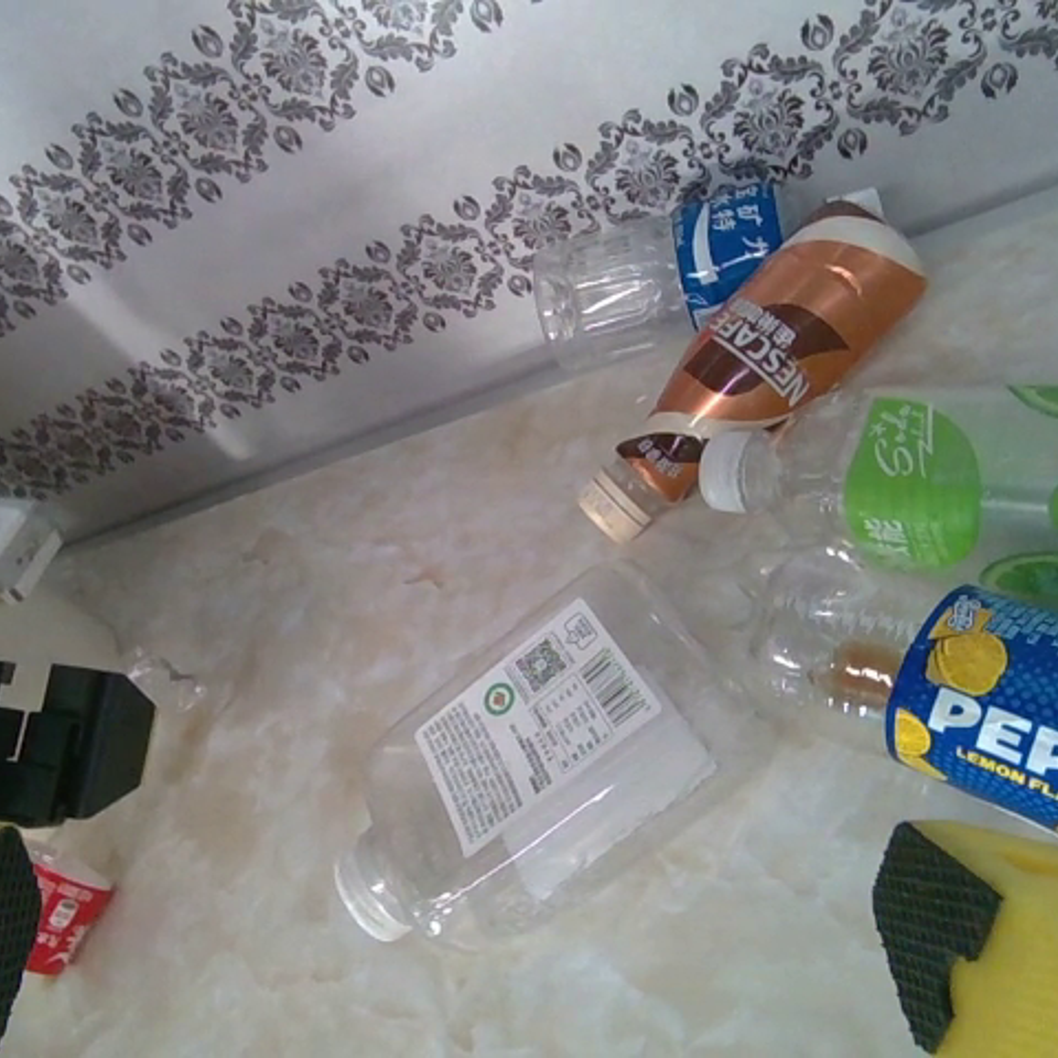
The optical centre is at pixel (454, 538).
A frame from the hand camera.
Give the 3D coordinates of the white label relative to the camera origin, in centimetres, with the axis convention x right, y down, z forward. 3.9, 5.6, 30.9
